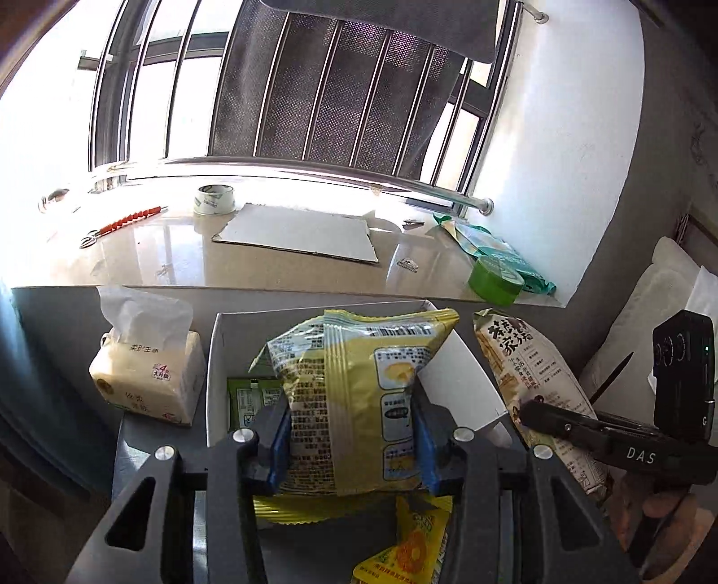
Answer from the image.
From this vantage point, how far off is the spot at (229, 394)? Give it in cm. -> 31.0 centimeters
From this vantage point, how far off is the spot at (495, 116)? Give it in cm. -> 69.3 centimeters
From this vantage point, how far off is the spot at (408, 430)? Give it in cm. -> 9.4 centimeters
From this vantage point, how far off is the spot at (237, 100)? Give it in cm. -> 48.4 centimeters
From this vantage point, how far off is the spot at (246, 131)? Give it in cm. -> 54.6 centimeters
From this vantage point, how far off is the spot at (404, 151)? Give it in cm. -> 67.4 centimeters
